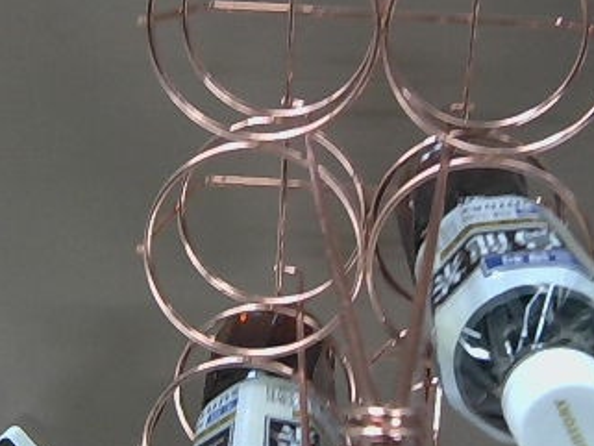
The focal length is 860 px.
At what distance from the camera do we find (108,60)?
54.0 cm

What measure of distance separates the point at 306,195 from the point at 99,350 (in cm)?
17.6

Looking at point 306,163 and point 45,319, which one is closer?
point 306,163

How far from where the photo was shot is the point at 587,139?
0.518 m

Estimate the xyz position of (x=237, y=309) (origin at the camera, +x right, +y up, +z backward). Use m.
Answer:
(-0.035, -0.051, -0.516)

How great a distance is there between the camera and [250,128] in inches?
21.19

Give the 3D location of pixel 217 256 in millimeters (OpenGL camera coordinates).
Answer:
(-51, -21, -559)

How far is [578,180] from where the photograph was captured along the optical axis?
0.524 metres

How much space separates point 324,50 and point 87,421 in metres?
0.296

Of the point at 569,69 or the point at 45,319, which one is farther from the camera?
the point at 45,319

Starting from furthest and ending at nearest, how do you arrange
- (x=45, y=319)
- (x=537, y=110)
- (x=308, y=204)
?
(x=45, y=319), (x=308, y=204), (x=537, y=110)

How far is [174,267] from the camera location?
1.851ft

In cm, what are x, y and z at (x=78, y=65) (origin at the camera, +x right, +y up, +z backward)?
(-13.9, 10.0, -54.3)

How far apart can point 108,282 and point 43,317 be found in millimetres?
52

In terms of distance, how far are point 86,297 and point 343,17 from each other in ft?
0.816

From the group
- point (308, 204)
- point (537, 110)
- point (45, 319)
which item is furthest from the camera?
point (45, 319)

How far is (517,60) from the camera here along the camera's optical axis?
20.18 inches

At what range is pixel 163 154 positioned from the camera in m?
0.549

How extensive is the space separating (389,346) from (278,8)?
8.67 inches

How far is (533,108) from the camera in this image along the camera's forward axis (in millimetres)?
517

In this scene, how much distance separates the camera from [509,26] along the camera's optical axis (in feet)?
1.672

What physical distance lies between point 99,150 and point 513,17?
271mm

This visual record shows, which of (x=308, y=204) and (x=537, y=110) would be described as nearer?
(x=537, y=110)
